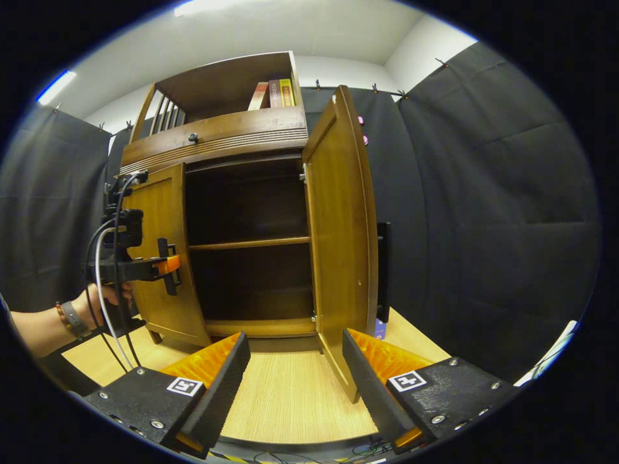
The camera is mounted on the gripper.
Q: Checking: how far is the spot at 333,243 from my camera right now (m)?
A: 0.301 m
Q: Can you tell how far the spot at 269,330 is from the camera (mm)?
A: 511 mm
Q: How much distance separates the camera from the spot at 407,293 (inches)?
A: 40.5 in
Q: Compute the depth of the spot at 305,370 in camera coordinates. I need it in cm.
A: 42.5 cm
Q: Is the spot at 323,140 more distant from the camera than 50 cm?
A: no
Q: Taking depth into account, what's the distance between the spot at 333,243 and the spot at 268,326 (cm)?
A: 40.7 cm
